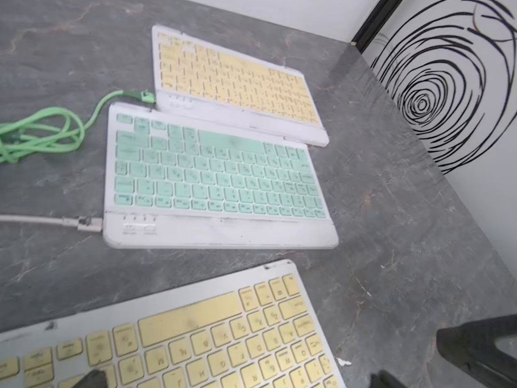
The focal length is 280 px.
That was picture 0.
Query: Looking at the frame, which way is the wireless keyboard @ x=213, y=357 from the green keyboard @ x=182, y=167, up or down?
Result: down
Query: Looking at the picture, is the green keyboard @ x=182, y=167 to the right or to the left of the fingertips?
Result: left
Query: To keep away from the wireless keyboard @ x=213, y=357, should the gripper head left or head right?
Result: right
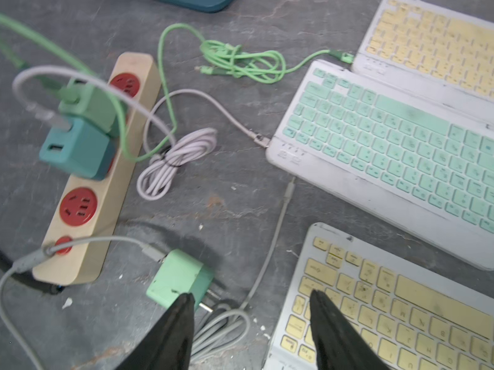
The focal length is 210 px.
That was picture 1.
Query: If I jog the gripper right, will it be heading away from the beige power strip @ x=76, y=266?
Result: Yes
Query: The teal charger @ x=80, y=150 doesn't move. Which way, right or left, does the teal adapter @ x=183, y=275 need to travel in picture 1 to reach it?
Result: left
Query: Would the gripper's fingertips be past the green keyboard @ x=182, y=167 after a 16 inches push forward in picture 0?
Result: Yes
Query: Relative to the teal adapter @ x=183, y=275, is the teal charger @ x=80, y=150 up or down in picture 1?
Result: up
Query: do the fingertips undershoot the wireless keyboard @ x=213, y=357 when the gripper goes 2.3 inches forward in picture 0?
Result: Yes
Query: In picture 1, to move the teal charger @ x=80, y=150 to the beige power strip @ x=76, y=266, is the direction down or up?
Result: down
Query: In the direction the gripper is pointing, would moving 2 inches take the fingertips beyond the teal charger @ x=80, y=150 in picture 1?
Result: No
